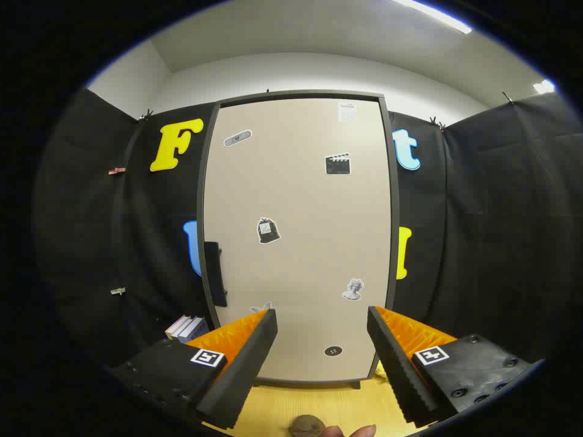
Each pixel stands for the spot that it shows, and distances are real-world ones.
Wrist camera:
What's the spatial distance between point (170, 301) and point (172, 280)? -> 14.6 cm.
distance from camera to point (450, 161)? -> 73.9 cm.
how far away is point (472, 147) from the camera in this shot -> 62.8 cm.
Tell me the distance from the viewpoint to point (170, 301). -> 79.8 cm.
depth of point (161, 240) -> 81.1 cm.
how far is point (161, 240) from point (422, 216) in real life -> 123.6 cm.
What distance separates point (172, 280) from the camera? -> 80.2 cm.
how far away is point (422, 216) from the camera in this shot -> 76.7 cm.
